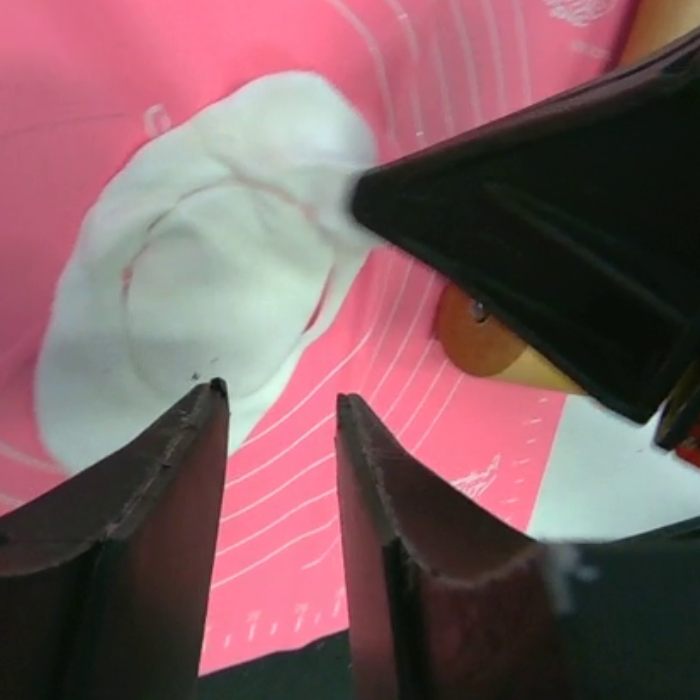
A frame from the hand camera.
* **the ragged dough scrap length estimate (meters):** 0.124
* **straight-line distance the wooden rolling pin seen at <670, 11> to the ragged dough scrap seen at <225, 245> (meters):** 0.176
